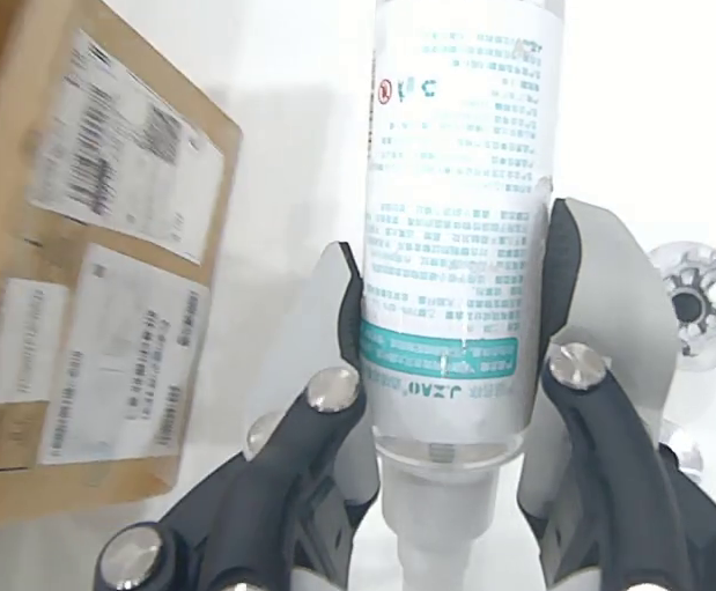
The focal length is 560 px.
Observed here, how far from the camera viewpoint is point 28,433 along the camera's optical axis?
274mm

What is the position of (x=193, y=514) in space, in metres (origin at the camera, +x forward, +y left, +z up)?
(0.088, 0.023, -0.031)

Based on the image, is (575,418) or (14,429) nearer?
(575,418)

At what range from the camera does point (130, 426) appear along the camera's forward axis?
330mm

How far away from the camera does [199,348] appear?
375 mm

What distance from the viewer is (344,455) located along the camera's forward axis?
0.091 meters

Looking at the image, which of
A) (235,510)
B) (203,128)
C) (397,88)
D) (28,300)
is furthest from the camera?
(203,128)

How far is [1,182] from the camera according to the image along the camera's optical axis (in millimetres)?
204

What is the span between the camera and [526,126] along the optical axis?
10.0 cm

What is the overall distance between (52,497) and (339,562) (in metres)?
0.246

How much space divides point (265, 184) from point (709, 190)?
27.8cm

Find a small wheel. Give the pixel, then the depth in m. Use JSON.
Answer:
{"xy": [702, 307], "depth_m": 0.228}

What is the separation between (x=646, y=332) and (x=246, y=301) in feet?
1.006

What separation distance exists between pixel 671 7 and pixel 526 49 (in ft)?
0.981

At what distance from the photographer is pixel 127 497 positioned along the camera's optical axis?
0.336 metres

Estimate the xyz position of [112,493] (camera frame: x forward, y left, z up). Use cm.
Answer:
(32.5, 12.4, -10.2)

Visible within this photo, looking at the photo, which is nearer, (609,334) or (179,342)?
(609,334)

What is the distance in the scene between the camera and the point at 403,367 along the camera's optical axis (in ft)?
0.358

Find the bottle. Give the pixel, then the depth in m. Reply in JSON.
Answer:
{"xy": [458, 168], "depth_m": 0.099}
